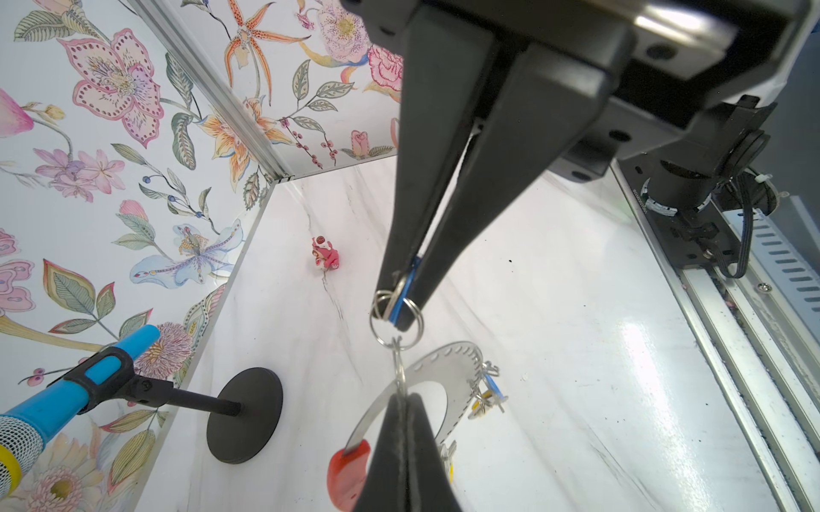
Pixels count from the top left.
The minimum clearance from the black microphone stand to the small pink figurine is 6.6 inches.
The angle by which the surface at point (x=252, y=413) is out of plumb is 82°.
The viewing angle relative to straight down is 38°.
